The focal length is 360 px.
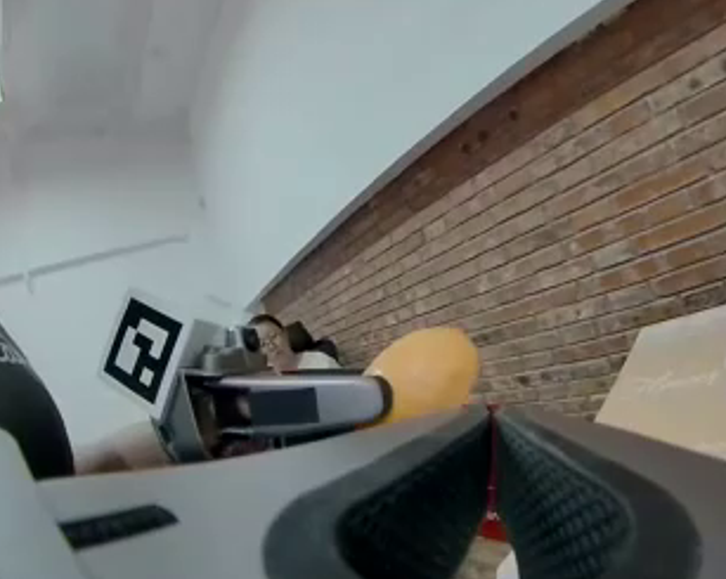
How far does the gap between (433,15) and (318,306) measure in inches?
65.90

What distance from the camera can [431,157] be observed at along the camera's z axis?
1.15m

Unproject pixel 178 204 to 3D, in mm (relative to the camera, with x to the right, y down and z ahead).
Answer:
(-1575, -657, 3018)

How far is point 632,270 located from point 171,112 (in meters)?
3.60

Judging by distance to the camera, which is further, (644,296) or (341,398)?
(644,296)

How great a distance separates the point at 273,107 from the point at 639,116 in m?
1.61

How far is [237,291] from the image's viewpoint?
294.5 centimetres

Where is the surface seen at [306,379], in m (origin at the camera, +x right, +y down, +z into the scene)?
(-0.033, 0.051, 0.213)

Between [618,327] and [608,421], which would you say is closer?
[608,421]

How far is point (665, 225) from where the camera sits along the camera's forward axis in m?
0.61

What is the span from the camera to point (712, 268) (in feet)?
1.80

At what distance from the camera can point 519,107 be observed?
2.724 feet

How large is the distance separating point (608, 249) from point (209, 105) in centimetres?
279.8

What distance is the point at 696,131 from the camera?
1.602ft

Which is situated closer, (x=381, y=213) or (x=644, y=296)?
(x=644, y=296)

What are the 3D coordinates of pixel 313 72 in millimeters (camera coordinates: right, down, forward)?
(-246, -851, 1328)

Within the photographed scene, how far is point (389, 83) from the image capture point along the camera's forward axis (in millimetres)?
1020

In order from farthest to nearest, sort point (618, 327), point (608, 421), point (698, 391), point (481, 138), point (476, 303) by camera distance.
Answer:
point (476, 303), point (481, 138), point (618, 327), point (608, 421), point (698, 391)

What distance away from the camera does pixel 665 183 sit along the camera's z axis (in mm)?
584

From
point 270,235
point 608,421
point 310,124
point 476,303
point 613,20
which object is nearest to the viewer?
point 608,421

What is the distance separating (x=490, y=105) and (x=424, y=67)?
0.734 feet

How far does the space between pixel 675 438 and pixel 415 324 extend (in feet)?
3.95

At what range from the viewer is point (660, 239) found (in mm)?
633
